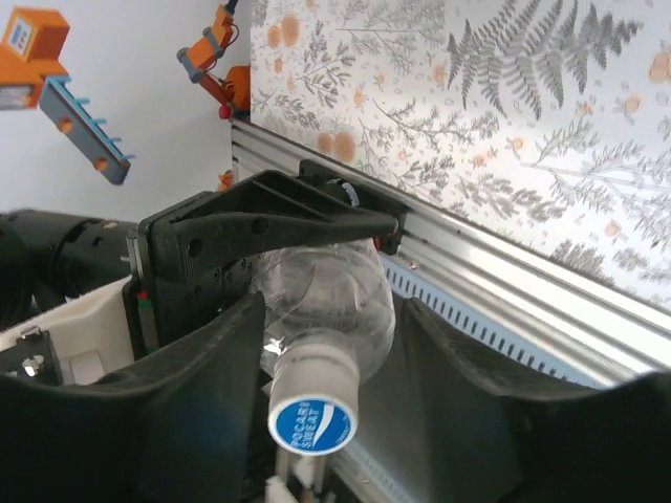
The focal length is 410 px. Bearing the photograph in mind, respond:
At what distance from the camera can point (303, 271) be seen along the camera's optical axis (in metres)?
0.177

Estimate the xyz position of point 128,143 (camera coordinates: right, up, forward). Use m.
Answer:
(-0.328, 0.168, 0.643)

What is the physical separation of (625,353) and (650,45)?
9.53 inches

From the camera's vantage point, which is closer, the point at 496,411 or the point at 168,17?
the point at 496,411

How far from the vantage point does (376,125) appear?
0.490 meters

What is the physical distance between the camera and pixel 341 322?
15.9 cm

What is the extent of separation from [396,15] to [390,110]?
0.096 meters

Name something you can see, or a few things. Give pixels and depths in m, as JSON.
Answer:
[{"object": "blue-topped cap", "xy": [312, 413], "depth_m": 0.129}]

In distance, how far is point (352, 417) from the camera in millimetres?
130

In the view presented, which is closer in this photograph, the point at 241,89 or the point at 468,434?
the point at 468,434

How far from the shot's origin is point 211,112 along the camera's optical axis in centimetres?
71.1

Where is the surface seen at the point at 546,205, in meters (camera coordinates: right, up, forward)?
(0.187, 0.039, 0.367)

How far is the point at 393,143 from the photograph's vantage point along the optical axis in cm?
47.8

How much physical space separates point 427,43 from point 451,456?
41.6 centimetres

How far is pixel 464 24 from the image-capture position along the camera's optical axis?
377 mm

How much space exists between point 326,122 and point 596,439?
1.800 feet

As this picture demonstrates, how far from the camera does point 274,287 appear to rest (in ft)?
0.598

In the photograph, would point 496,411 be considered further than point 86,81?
No
